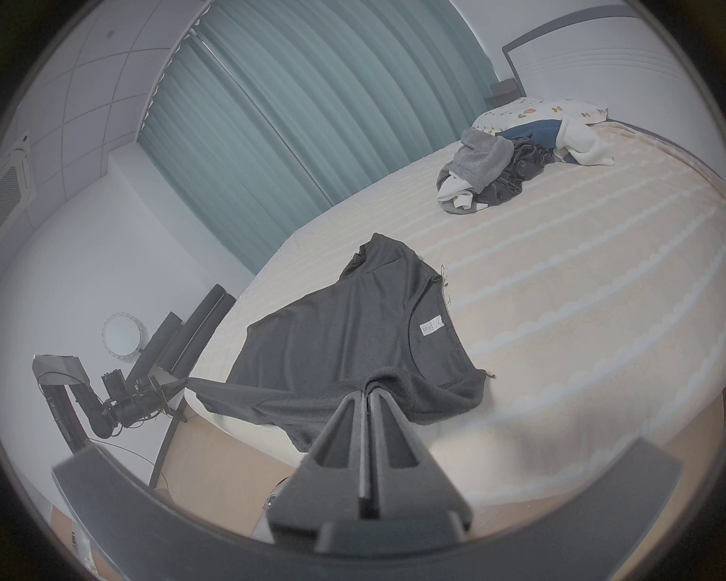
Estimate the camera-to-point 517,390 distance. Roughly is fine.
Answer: 15 cm
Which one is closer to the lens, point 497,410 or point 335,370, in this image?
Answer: Point 497,410
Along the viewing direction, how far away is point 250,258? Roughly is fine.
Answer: 239 cm
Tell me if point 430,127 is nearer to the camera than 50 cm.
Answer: No
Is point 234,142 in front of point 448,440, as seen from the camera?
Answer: No
